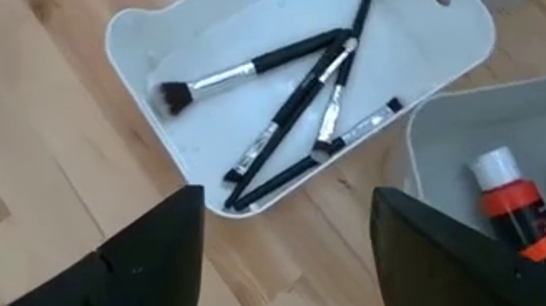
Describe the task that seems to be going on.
The gripper seems to be sorting brushes and other items into or out of the trays.
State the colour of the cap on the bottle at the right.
white
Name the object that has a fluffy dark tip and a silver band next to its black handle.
a makeup brush
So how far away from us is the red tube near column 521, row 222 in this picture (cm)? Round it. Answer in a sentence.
In this image, the depth of the red tube near column 521, row 222 is roughly 34 cm.
